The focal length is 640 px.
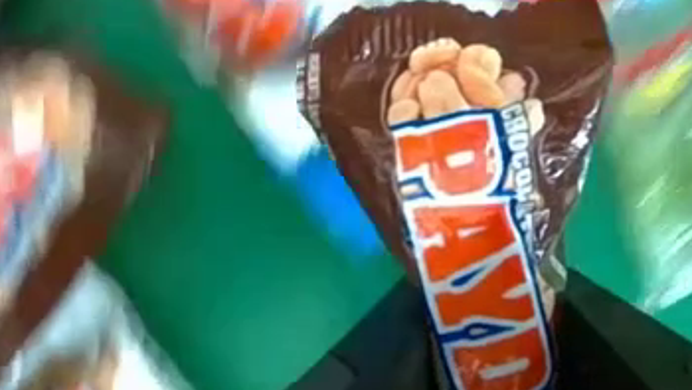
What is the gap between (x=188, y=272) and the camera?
0.131 m

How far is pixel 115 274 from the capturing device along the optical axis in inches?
4.96

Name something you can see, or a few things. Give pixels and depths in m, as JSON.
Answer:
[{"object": "brown Payday bar", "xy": [475, 268], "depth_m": 0.077}]

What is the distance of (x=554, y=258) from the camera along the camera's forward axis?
80 mm

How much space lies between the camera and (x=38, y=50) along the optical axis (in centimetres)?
10.7

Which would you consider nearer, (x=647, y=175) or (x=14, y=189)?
(x=14, y=189)

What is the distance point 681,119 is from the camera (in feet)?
0.432

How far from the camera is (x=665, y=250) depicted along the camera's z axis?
142 mm

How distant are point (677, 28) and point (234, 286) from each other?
0.107 meters

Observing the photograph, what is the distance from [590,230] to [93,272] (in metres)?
0.104

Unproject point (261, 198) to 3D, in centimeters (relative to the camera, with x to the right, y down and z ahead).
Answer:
(-1.6, 0.1, 13.0)

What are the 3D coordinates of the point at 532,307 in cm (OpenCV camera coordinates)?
(2.3, 1.4, 7.8)

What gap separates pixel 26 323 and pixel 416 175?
0.243ft

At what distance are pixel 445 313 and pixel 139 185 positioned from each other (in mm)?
68

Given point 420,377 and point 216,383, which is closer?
point 420,377

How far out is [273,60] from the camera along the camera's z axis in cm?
11.1

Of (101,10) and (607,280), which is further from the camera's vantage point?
(607,280)

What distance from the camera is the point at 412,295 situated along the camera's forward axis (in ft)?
0.296
